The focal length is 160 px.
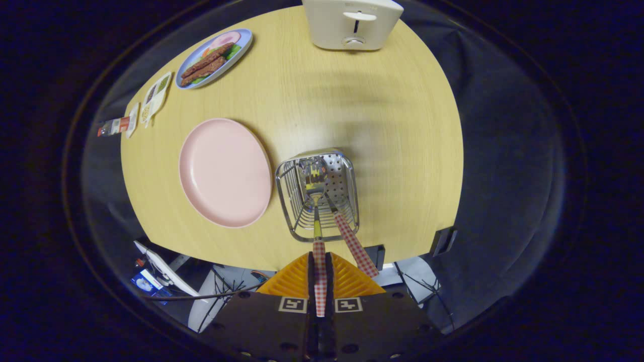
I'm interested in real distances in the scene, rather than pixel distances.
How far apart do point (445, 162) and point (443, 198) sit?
8.1cm

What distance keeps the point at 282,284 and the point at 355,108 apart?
263 millimetres

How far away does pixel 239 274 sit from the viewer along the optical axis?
1.292 meters

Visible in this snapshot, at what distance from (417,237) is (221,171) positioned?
409 mm

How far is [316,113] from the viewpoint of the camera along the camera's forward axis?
226 mm

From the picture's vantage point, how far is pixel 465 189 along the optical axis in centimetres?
24.6

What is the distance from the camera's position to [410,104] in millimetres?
216

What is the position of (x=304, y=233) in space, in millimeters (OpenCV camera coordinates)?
(-41, 104, 290)

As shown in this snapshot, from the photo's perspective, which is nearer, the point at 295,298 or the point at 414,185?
the point at 295,298

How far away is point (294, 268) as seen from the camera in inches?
4.22

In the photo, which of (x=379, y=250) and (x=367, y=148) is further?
(x=379, y=250)

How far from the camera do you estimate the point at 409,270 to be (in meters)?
1.209

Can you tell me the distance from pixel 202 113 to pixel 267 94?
149 mm

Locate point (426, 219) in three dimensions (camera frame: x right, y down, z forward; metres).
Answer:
(0.199, 0.081, 0.270)

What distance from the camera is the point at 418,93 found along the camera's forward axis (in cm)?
20.9

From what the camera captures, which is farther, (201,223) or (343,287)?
(201,223)

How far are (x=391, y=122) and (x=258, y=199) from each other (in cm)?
26.3

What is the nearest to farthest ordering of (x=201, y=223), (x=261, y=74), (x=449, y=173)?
1. (x=261, y=74)
2. (x=449, y=173)
3. (x=201, y=223)

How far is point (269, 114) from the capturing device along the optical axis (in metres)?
0.225

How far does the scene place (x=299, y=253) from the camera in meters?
0.298

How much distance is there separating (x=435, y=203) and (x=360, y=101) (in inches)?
9.87

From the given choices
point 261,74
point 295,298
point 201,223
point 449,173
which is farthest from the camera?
point 201,223

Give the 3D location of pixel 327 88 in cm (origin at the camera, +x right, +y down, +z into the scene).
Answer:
(0.2, -17.5, 21.4)
